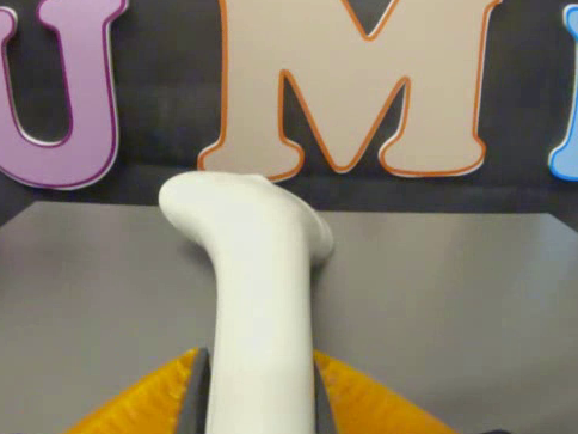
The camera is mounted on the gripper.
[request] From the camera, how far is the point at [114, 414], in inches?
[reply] 3.8 in
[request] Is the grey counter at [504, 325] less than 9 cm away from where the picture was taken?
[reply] no
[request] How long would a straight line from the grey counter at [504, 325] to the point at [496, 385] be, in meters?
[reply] 0.052 m
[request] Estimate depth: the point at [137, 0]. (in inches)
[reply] 13.7 in
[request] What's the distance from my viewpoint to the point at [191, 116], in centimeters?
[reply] 41.8 cm
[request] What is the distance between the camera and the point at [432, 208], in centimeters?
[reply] 49.8 cm
